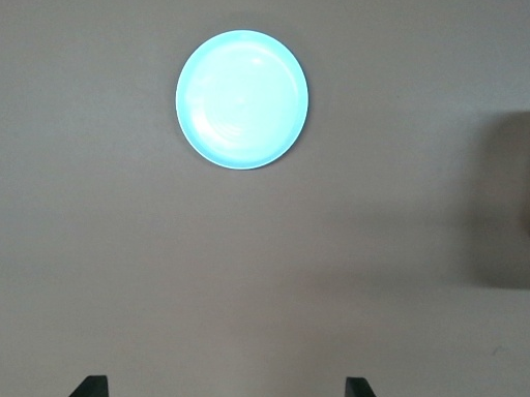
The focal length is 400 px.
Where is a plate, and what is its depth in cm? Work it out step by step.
Position in the image: (242, 89)
Edge pixels: (242, 30), (242, 169)
Span in pixels = 169 - 30 = 139 px
Real span ~ 18.6 cm
Distance = focal length * real span / span in pixels = 400 * 18.6 / 139 = 53.5 cm
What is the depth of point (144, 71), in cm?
57.6
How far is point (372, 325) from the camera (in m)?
0.63
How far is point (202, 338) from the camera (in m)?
0.66
